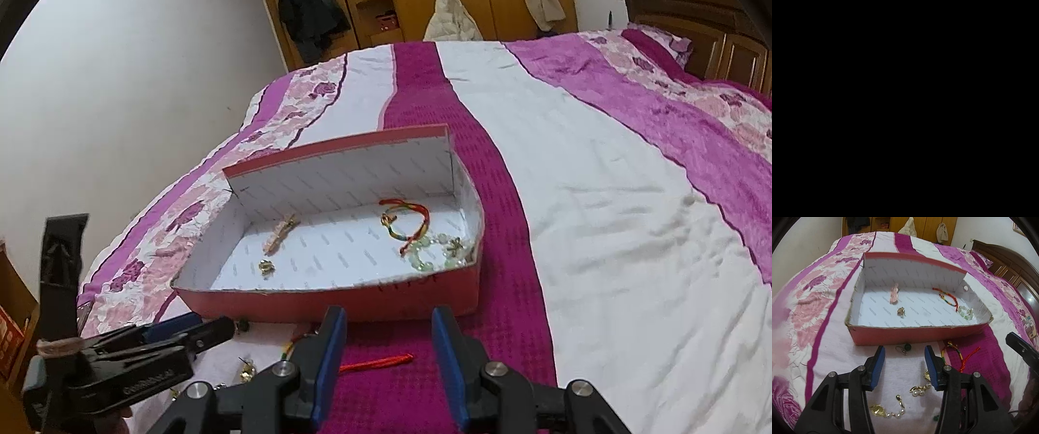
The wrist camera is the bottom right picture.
Prompt: closest to cam between pixel (967, 247) and the green-bead earring located at (905, 348)?
Response: green-bead earring located at (905, 348)

Prompt: closest to cam between pixel (863, 347) and pixel (886, 331)?
Response: pixel (886, 331)

Prompt: closest to cam between pixel (847, 270) and pixel (839, 356)?
Response: pixel (839, 356)

Prompt: closest to cam between the box located at (905, 336) and pixel (986, 316)?
Response: box located at (905, 336)

Prompt: Distance from camera to pixel (839, 349): does it exceed 8 inches? (yes/no)
Response: no

